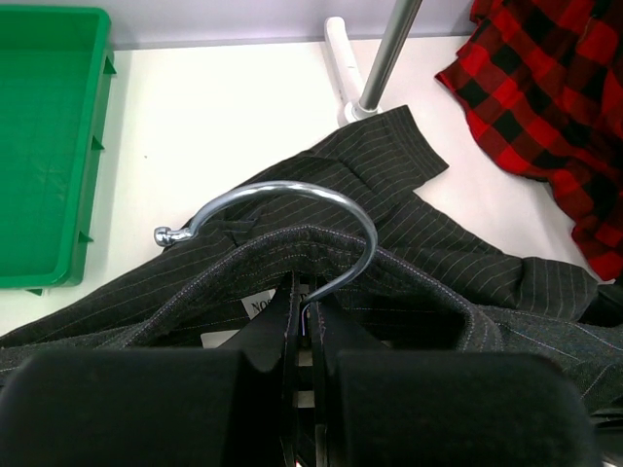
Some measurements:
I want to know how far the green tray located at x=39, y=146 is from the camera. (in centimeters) about 47.1 centimeters
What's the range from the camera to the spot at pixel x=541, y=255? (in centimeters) about 48.2 centimeters
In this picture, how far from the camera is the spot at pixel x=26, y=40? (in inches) about 20.0 inches
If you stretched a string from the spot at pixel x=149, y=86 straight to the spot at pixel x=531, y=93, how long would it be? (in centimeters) about 55.7 centimeters
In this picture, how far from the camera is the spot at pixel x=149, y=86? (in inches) about 20.7 inches
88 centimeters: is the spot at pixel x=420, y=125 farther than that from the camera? no
